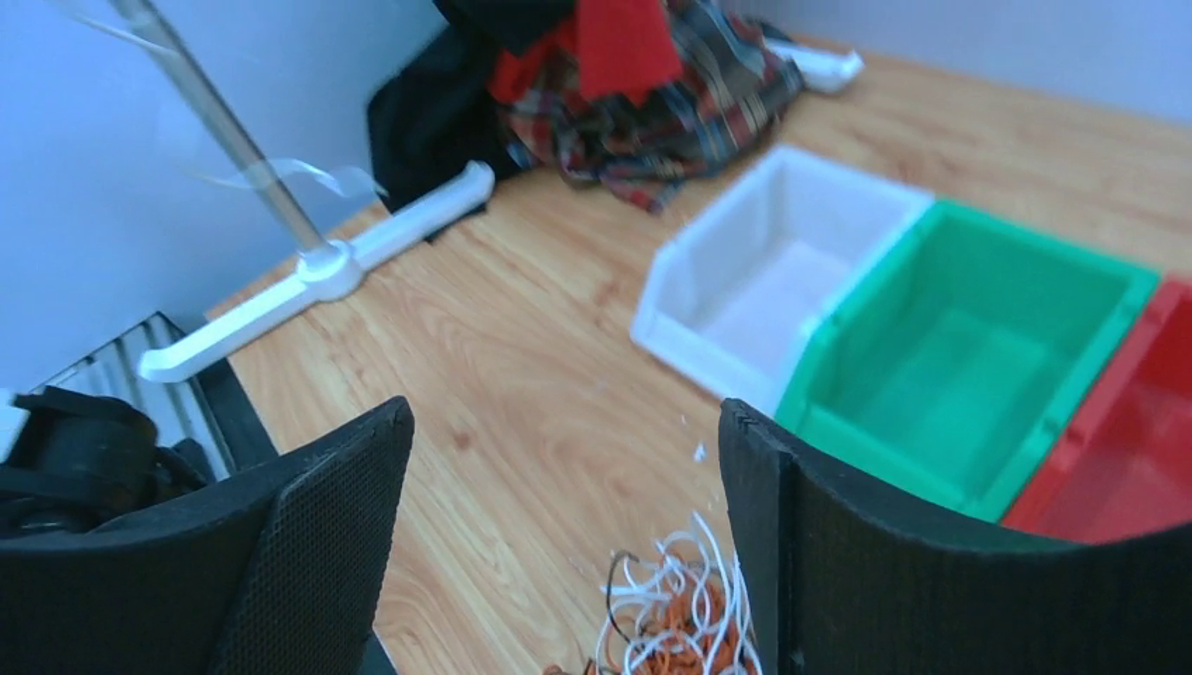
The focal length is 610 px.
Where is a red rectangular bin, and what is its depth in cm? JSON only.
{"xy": [1106, 492], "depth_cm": 32.7}
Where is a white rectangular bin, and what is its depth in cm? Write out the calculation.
Pixel: (755, 270)
Edges: (683, 375), (842, 165)
Size in the image = sqrt((842 - 683)^2 + (375 - 165)^2) = 263 px
Physical size ≈ 18.9 cm
Distance = focal length * physical size / size in the image = 610 * 18.9 / 263 = 43.8 cm
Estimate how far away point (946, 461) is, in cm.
35.8
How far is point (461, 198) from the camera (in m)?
0.612
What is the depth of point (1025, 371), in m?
0.382
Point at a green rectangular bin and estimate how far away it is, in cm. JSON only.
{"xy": [962, 348], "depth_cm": 40.2}
